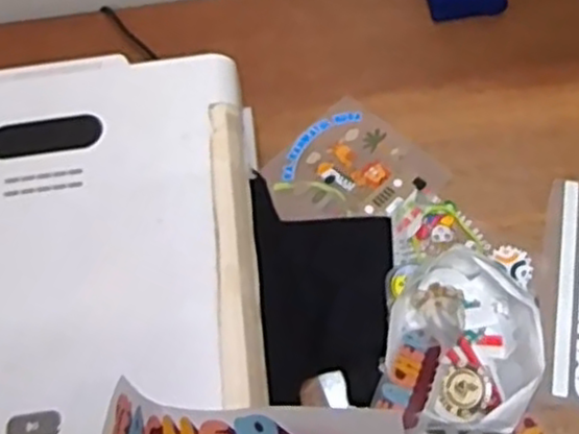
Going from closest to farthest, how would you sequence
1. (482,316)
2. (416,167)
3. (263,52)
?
(482,316)
(416,167)
(263,52)

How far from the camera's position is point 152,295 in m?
0.707

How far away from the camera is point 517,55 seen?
99.5 cm

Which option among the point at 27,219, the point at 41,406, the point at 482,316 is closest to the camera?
the point at 41,406

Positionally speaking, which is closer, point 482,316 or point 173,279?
point 173,279

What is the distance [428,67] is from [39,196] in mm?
547

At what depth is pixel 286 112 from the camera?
3.300 ft

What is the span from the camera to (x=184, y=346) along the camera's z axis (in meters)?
0.689

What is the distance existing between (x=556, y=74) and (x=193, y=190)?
54.2 cm

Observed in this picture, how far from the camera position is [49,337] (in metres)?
0.700

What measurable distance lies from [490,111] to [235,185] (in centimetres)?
39.7

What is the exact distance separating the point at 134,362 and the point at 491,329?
40.0cm

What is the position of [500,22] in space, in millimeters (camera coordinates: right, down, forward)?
(300, -277, 1019)

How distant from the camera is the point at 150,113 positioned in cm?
79.2

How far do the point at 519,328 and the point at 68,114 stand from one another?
1.808 ft

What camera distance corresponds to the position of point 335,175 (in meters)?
0.945

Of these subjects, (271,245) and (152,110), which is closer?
(152,110)

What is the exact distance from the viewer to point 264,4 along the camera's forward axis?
1.096m

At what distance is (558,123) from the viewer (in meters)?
0.945

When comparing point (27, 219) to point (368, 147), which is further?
point (368, 147)

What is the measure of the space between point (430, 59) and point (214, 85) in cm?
35.7

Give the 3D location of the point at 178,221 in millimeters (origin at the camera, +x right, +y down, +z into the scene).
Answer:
(-109, 5, 734)

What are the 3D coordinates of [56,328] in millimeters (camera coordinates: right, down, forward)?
(-218, 104, 702)
